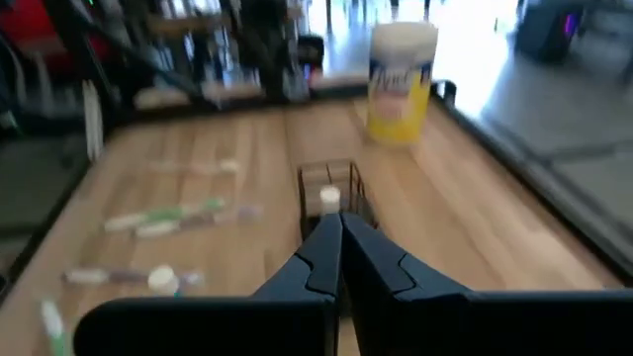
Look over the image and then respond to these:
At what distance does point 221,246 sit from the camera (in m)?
0.44

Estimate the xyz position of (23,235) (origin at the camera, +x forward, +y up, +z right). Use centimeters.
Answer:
(47.3, -9.0, -43.2)

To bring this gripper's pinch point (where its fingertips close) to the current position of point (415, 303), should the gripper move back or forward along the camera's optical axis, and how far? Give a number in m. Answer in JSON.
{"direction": "back", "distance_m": 0.055}

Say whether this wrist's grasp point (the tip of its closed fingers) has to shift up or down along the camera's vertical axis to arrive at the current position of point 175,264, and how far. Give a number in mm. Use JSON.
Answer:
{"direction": "down", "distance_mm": 97}

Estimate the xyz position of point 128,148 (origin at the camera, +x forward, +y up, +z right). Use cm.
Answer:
(64.4, 5.4, -37.5)

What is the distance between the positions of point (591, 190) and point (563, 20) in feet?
6.09

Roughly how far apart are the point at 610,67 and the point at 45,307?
3.73 meters

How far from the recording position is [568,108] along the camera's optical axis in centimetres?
228.9

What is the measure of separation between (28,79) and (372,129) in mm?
2051

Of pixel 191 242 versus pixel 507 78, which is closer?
pixel 191 242

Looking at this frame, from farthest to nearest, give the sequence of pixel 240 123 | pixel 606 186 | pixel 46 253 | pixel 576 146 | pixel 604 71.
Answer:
1. pixel 604 71
2. pixel 576 146
3. pixel 606 186
4. pixel 240 123
5. pixel 46 253

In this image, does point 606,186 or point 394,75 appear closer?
point 394,75

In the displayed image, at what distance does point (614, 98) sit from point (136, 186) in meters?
3.16

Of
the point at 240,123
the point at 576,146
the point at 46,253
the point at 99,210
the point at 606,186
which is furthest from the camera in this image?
the point at 576,146

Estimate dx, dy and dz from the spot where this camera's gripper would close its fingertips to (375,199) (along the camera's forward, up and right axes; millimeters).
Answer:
(385, -18, 83)

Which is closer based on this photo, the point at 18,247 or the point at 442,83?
the point at 18,247

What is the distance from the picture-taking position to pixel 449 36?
3.58 metres

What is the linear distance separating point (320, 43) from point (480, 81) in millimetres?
2672

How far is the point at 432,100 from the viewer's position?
2.418 ft

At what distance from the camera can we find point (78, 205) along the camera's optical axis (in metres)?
0.52

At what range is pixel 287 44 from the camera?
486 mm

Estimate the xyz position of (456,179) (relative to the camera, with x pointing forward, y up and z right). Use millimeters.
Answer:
(518, -6, 229)

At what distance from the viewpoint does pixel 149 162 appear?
602 mm

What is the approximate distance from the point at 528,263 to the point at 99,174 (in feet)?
2.25

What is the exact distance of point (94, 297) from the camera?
0.38 m

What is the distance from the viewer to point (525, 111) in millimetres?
2285

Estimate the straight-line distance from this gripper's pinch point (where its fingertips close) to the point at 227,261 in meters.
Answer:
0.34
